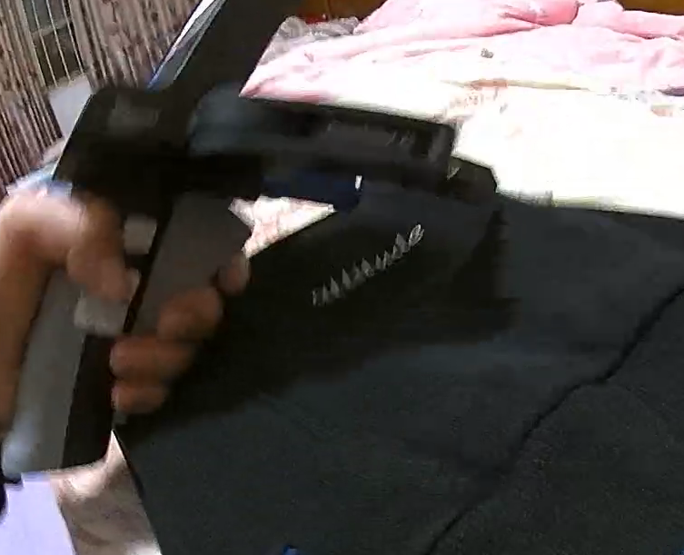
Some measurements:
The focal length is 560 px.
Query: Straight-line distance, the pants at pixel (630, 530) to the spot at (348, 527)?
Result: About 0.068 m, straight-line.
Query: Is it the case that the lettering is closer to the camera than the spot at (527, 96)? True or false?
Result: true
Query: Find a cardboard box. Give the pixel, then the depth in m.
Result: I'd need a view that shows the cardboard box, and this one doesn't.
